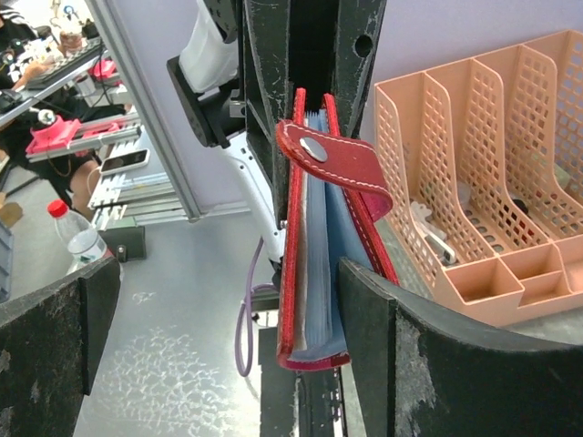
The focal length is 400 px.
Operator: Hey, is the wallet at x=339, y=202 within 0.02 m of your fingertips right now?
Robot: Nope.
